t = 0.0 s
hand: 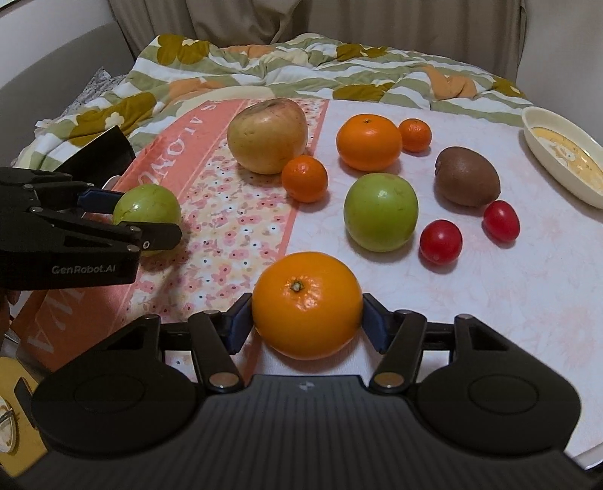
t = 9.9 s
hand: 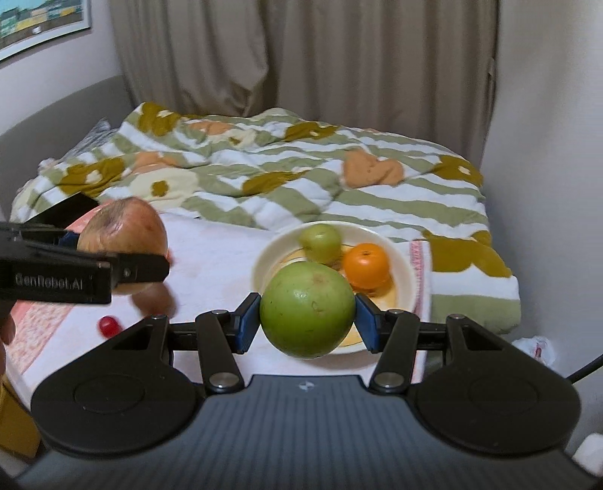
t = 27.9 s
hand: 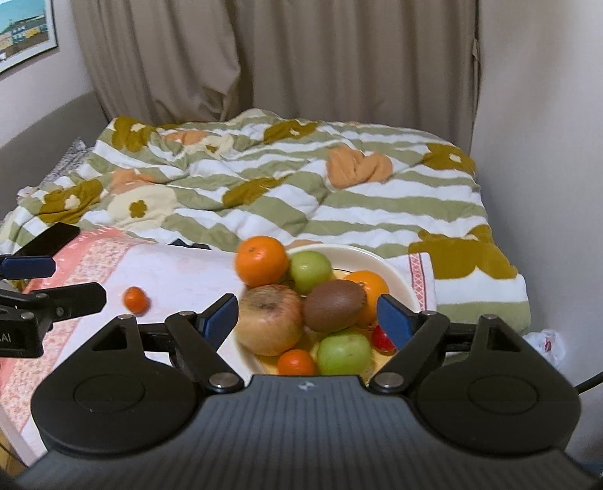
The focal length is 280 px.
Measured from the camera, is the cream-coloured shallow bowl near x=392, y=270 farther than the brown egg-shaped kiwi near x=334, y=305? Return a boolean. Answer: true
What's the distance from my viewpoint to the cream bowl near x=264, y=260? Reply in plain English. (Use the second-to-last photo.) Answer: That's 356 millimeters.
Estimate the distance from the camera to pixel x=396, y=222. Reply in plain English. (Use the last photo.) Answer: Maybe 684 millimeters.
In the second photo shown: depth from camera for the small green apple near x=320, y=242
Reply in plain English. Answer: It's about 349 millimeters away.
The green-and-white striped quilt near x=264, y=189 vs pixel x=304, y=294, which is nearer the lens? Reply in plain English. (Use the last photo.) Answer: Pixel x=304, y=294 is closest.
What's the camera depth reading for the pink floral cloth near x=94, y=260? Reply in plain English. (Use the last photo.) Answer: About 404 millimeters.
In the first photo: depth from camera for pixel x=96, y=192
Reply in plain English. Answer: About 167 millimeters from the camera.
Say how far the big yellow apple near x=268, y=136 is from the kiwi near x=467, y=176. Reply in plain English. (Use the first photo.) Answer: Best guess: 162 millimeters.
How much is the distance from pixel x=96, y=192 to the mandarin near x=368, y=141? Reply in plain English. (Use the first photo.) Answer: ~220 millimeters
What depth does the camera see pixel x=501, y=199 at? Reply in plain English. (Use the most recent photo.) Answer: About 825 millimeters.
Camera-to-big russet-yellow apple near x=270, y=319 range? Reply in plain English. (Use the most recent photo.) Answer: 240 millimeters or so.
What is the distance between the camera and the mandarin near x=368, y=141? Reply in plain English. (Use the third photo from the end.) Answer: The mandarin near x=368, y=141 sits about 220 millimeters away.
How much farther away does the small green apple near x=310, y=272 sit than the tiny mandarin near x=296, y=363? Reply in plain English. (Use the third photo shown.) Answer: Roughly 67 millimeters farther from the camera.
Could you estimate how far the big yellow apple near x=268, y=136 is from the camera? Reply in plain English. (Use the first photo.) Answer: About 214 millimeters from the camera.
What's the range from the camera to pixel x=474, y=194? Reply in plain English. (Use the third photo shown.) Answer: Approximately 726 millimeters.
